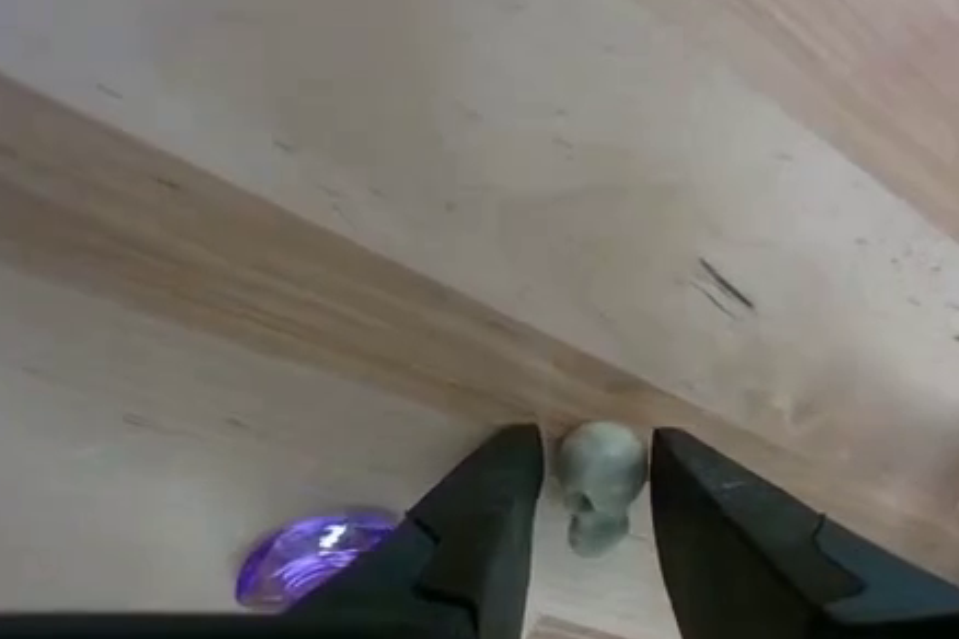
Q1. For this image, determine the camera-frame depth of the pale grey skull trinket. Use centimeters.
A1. Approximately 10.7 cm

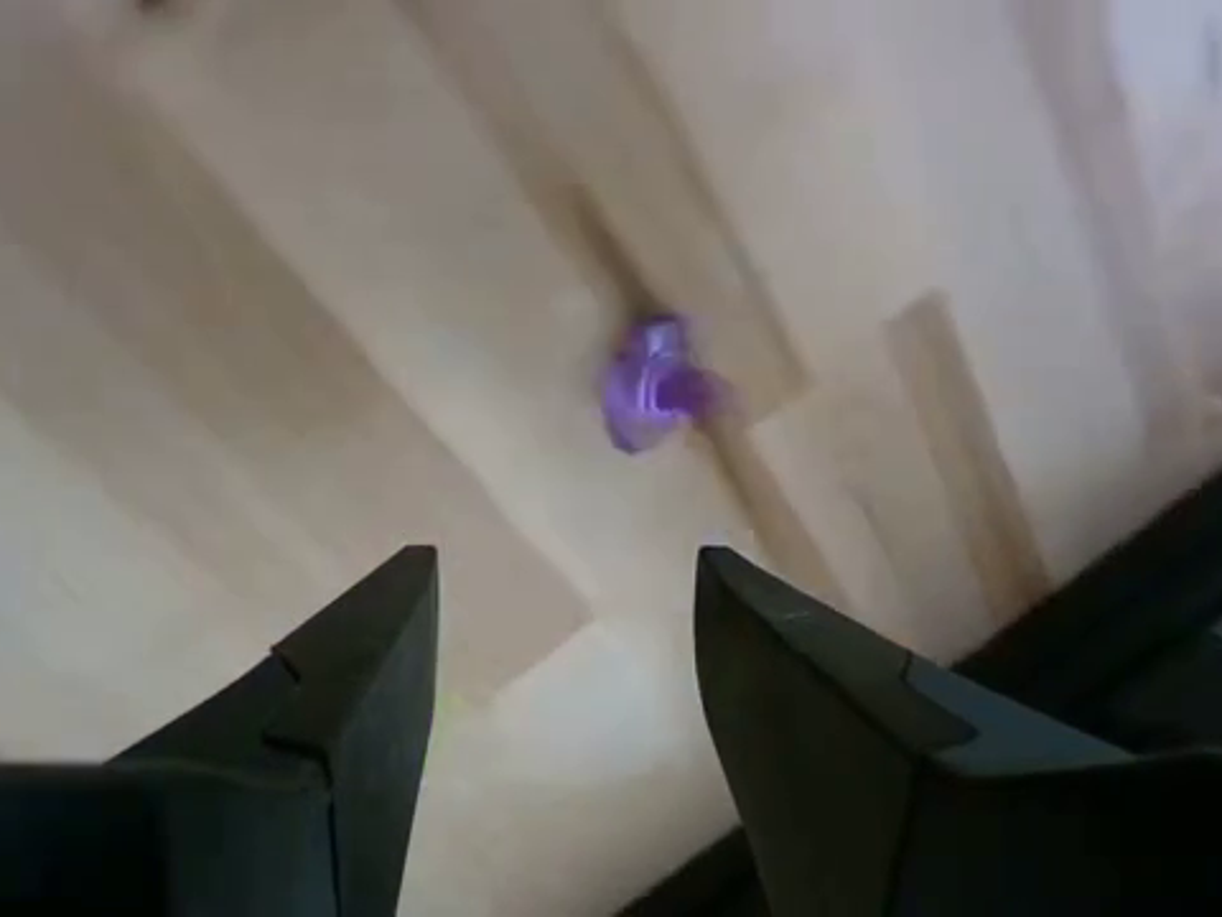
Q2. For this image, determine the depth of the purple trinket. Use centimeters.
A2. Approximately 14.3 cm

